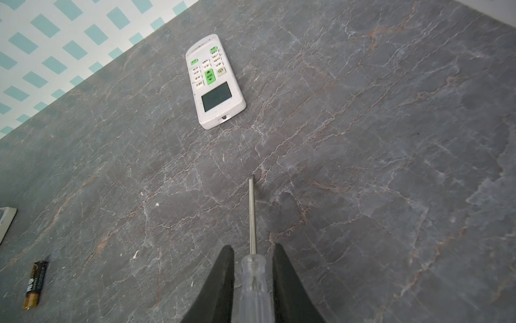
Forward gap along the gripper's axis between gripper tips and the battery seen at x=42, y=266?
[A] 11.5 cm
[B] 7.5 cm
B
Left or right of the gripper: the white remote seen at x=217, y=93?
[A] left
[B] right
A
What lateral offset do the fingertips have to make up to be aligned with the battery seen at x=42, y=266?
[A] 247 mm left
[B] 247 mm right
A
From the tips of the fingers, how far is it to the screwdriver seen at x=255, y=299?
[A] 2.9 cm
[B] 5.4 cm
A
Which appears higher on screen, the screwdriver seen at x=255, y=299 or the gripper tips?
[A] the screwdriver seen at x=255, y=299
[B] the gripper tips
B
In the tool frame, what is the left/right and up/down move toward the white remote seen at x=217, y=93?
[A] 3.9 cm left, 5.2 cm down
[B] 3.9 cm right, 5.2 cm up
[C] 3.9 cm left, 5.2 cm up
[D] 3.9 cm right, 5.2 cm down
C
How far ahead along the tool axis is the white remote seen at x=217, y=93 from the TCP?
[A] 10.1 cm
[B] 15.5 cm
B
